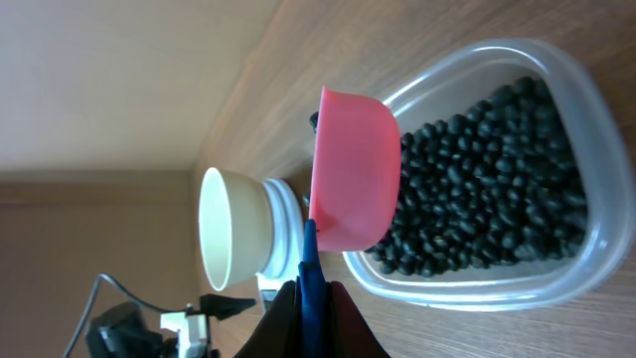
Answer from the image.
**what depth is the pink scoop at
Options: 0.366 metres | 0.083 metres | 0.223 metres | 0.136 metres**
0.136 metres

**how long is the thing, the pink scoop
Options: 0.068 metres | 0.035 metres | 0.049 metres**
0.068 metres

**How wide do my fingers need to spread to hold the pink scoop?
Options: 0.037 metres | 0.134 metres | 0.071 metres**
0.037 metres

